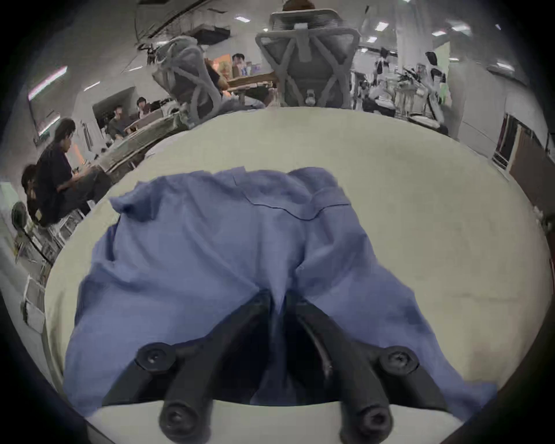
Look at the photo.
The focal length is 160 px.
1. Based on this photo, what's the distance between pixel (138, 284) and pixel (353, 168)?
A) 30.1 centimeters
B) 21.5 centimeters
A
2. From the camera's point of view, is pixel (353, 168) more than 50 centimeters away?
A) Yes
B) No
B
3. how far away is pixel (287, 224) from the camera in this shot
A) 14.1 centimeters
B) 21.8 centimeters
A
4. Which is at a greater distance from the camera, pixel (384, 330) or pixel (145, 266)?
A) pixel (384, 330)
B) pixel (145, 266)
B
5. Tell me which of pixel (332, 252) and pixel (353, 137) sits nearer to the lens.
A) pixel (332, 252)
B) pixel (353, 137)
A
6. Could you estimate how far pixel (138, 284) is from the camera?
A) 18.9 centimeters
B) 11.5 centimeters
B
